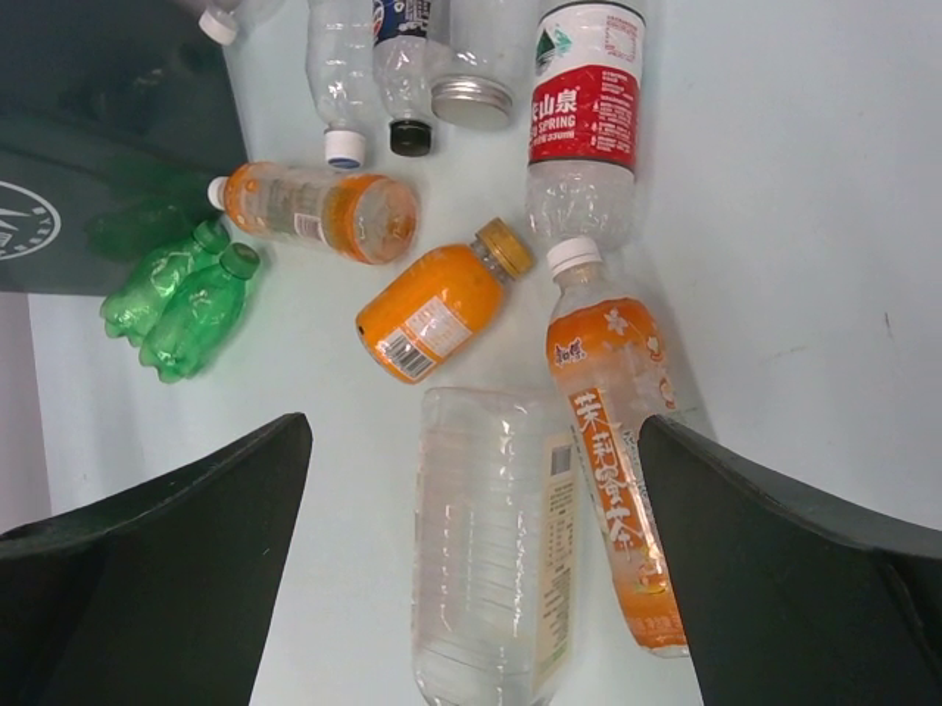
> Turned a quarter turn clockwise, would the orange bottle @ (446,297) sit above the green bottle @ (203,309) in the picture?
no
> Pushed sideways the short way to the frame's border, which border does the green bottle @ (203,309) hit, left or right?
left
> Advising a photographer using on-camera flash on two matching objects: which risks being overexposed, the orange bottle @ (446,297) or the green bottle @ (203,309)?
the orange bottle
